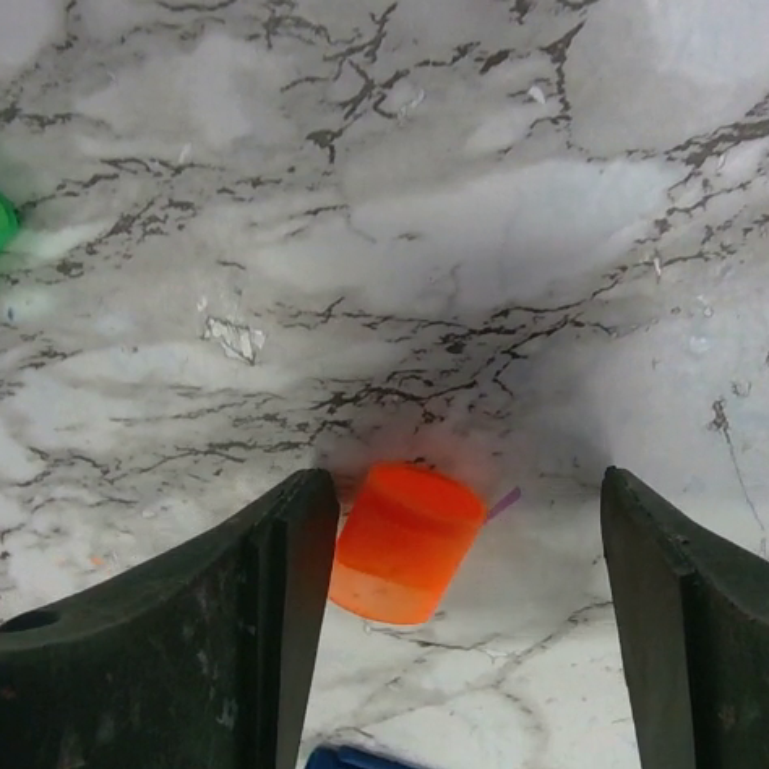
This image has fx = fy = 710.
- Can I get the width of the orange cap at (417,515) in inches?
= 1.0
